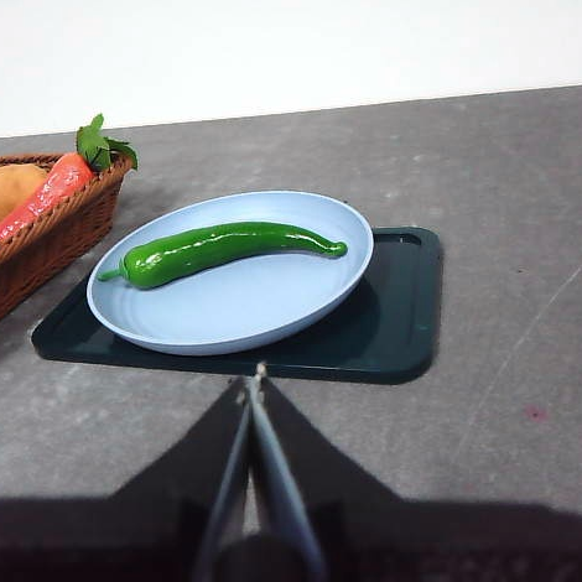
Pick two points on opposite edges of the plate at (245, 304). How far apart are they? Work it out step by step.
True size ≈ 19.1 cm
Edges: (91, 309), (372, 238)
Size in the image = √((372 - 91)² + (309 - 238)²) = 290 px
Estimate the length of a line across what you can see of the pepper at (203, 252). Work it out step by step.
True size ≈ 14.7 cm
Edges: (117, 267), (316, 234)
Size in the image = √((316 - 117)² + (267 - 234)²) = 202 px
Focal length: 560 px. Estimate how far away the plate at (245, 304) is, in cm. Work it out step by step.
Distance from the camera = focal length · true size / size in the image = 560 · 19.1 / 290 = 36.9 cm
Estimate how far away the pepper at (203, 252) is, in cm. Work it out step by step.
Distance from the camera = focal length · true size / size in the image = 560 · 14.7 / 202 = 40.8 cm
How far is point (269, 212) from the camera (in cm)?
45.6
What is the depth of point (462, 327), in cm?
32.9
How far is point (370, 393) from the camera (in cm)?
29.7
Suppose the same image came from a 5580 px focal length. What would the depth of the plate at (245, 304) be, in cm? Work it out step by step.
Distance from the camera = focal length · true size / size in the image = 5580 · 19.1 / 290 = 367.5 cm
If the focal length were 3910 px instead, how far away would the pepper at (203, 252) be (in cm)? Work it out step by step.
Distance from the camera = focal length · true size / size in the image = 3910 · 14.7 / 202 = 284.5 cm
